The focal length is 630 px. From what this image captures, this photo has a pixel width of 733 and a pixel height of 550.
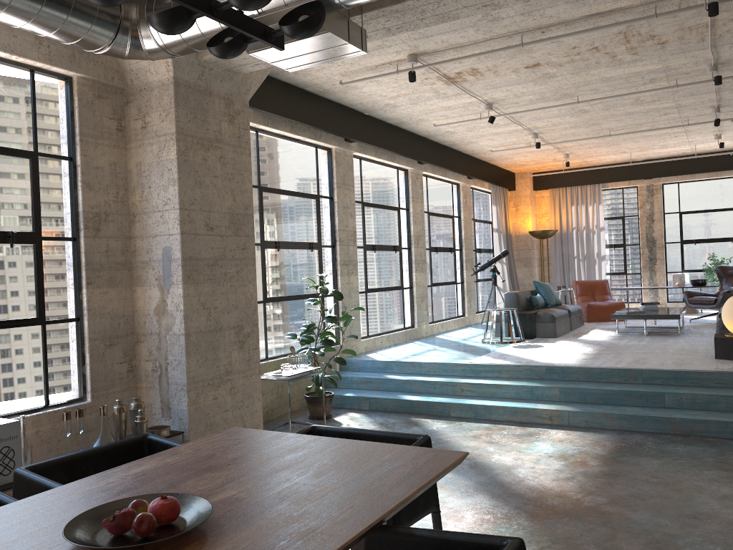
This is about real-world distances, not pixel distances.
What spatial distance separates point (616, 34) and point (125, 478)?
222 inches

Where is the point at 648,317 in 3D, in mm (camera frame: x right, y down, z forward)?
(3968, 598, 8920)

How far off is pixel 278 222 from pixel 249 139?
152 centimetres

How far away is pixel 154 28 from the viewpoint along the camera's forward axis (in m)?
2.42

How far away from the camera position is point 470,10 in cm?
442

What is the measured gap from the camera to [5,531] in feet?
6.61

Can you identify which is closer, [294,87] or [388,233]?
[294,87]

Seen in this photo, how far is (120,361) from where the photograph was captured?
519cm

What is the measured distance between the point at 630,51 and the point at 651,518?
4.68 m

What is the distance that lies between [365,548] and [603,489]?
2776mm

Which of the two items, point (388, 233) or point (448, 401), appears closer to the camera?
point (448, 401)

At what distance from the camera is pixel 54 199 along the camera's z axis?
4.80 meters

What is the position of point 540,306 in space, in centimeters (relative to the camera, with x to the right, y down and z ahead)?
(276, 51, 1011)

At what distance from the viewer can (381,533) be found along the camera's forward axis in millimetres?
2045

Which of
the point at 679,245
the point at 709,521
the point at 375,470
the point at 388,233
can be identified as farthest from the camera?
the point at 679,245

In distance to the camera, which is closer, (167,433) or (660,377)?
(167,433)

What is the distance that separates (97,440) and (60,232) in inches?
63.0

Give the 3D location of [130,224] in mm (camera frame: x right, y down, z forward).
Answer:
(-1976, -423, 5317)

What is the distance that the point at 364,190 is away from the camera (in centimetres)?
894

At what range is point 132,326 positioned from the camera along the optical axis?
530 cm

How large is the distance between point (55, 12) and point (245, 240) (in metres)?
2.34

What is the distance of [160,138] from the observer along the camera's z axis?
512 cm

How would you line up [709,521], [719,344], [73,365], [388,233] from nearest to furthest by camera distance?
[709,521], [73,365], [719,344], [388,233]
